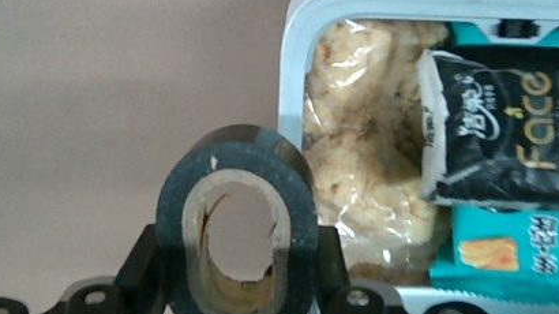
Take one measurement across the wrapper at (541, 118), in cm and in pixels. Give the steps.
Physical size ≈ 5.2 cm
Edge pixels: (539, 206), (543, 46)
Size in pixels = √((543 − 539)² + (206 − 46)²) = 160 px
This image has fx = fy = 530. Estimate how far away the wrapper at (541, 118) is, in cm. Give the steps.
Depth = focal length × physical size ÷ size in pixels = 530 × 5.2 ÷ 160 = 17.2 cm
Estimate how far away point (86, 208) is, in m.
0.311
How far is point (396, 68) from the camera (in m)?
0.206
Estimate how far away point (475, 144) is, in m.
0.166
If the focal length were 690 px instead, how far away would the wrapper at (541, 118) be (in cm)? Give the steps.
Depth = focal length × physical size ÷ size in pixels = 690 × 5.2 ÷ 160 = 22.4 cm
